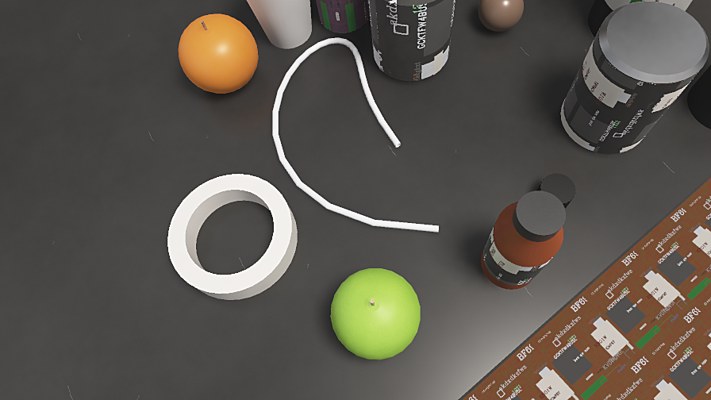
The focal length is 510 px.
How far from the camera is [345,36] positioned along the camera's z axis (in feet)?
1.735

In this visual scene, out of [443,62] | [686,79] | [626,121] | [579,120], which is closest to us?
[686,79]

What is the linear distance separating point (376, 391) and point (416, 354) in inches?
1.63

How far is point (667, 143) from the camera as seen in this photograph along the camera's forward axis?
0.448 m

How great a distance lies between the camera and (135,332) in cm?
42.6

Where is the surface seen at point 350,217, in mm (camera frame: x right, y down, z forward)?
(-4, 15, 445)

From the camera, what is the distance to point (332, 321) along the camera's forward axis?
37.3cm

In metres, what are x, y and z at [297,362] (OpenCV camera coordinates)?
(-0.046, 0.128, 0.404)

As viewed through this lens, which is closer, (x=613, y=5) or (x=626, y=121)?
(x=626, y=121)

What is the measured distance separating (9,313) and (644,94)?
54.1 cm

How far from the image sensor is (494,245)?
0.361 metres

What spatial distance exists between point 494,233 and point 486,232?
0.254 feet

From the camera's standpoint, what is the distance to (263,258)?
41.5 cm

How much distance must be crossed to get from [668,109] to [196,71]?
1.408 feet

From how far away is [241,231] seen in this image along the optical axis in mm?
453

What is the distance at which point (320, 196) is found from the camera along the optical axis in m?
0.454

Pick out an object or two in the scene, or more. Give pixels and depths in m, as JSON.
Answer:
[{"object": "can", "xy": [632, 75], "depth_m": 0.355}, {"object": "bottle", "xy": [524, 240], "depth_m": 0.330}]

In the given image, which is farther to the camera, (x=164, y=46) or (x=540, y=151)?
(x=164, y=46)
